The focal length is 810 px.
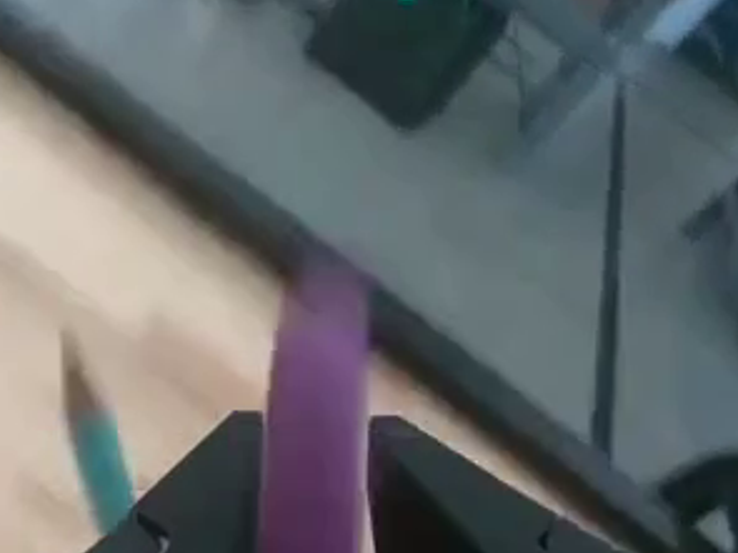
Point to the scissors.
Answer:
(316, 391)

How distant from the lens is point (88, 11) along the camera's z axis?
2197 millimetres

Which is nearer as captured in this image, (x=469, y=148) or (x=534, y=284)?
(x=534, y=284)

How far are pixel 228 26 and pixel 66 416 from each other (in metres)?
2.550

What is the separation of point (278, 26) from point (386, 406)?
2663mm

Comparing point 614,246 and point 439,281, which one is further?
point 614,246

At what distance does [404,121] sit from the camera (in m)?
2.891

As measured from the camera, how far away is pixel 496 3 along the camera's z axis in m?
2.690

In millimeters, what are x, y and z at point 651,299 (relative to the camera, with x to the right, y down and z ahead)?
(976, 83, 3043)

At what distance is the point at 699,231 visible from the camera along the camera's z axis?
11.572 ft

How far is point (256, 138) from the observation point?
225.4 centimetres

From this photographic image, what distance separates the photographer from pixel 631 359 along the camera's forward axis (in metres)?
2.624

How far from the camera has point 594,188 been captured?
3.431 metres

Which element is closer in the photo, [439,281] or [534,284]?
[439,281]

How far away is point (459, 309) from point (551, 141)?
4.913ft

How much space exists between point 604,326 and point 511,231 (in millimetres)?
418

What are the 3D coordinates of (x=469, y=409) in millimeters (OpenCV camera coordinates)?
(47, 65, 406)

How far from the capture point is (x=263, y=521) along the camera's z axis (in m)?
0.073
